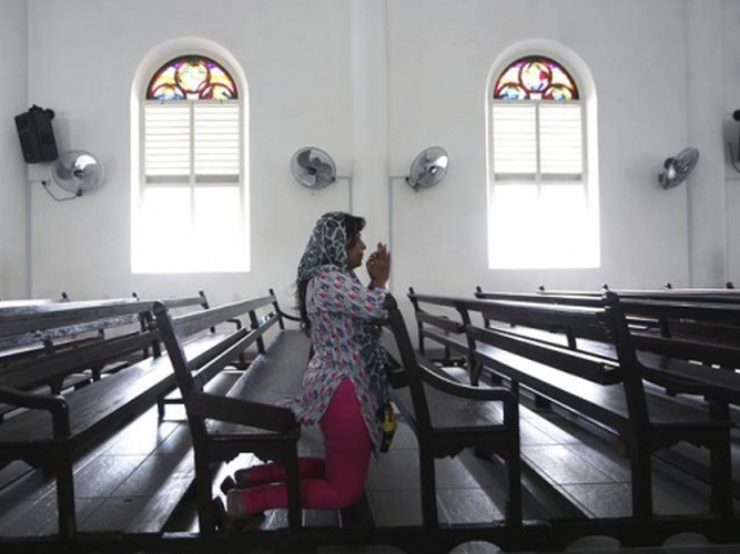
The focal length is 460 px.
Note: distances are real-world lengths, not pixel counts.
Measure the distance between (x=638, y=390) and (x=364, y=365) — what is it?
97 centimetres

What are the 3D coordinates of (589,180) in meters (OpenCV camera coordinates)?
(3.20, -1.42, 6.94)

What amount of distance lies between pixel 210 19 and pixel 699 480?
7010 millimetres

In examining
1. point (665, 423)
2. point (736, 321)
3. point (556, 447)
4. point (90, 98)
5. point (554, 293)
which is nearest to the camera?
point (665, 423)

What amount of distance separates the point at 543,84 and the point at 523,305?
5.92 meters

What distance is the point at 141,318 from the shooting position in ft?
10.9

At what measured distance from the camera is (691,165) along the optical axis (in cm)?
649

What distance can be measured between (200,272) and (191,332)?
4.49 metres

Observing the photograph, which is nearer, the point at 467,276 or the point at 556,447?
the point at 556,447

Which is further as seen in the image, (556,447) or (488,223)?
(488,223)

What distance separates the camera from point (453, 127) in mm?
6480

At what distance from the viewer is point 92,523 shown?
1.78m

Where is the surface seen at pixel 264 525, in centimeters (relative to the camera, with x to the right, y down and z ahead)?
(-42, 98, 179)

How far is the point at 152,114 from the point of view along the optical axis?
6361 mm

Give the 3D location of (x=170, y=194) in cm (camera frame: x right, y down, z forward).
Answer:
(-285, -118, 640)

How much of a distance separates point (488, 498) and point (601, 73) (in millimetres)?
6746

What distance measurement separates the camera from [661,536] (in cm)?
175

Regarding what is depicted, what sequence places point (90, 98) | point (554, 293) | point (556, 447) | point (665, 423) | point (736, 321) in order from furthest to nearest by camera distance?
1. point (90, 98)
2. point (554, 293)
3. point (556, 447)
4. point (736, 321)
5. point (665, 423)

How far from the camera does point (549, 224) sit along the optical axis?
6943 mm

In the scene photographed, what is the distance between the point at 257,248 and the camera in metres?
6.19

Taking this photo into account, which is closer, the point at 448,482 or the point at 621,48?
the point at 448,482

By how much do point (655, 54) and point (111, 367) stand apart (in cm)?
821

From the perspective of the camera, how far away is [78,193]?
591 cm
